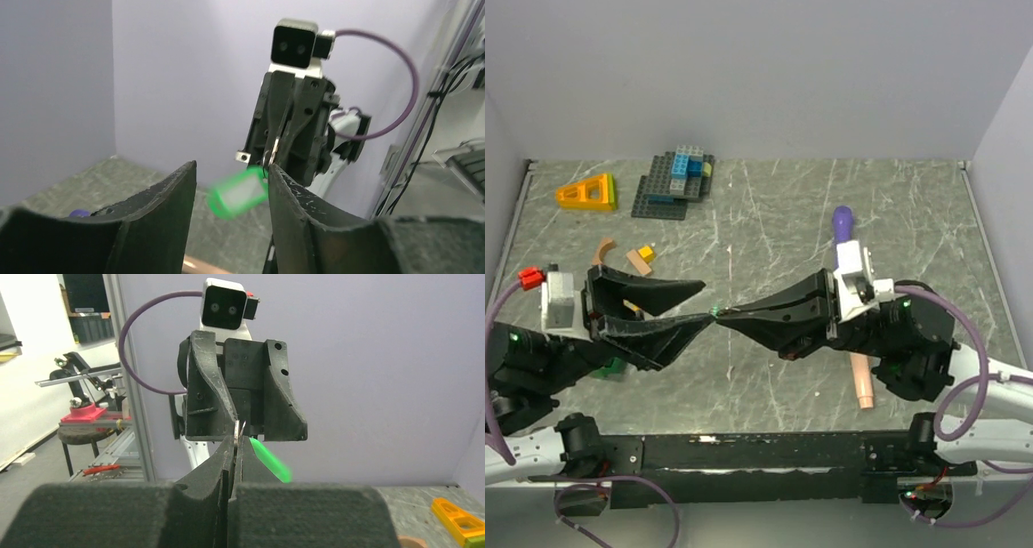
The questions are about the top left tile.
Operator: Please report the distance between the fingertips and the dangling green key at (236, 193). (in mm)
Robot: 19 millimeters
